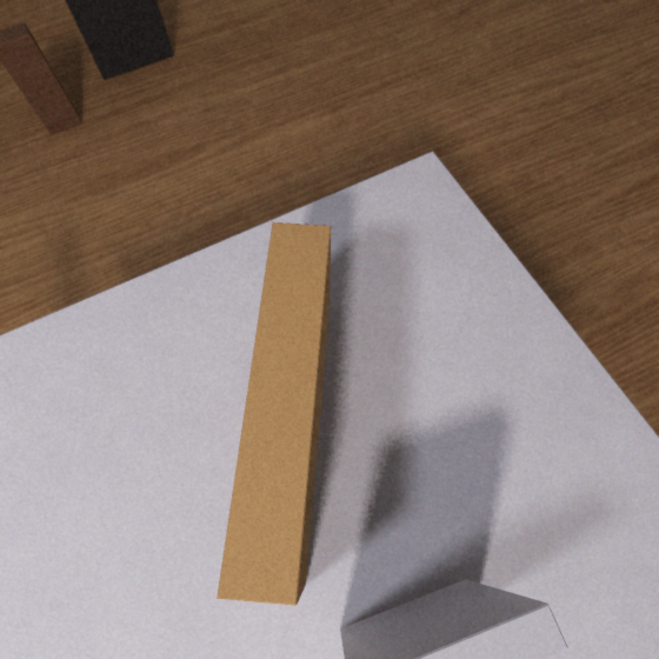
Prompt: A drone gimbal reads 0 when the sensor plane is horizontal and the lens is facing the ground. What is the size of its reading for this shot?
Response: 23°.

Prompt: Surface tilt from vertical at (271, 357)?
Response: 90°.

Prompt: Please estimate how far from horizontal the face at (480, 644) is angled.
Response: 0°.

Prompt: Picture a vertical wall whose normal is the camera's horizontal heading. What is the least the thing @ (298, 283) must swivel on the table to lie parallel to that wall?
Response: 86°.

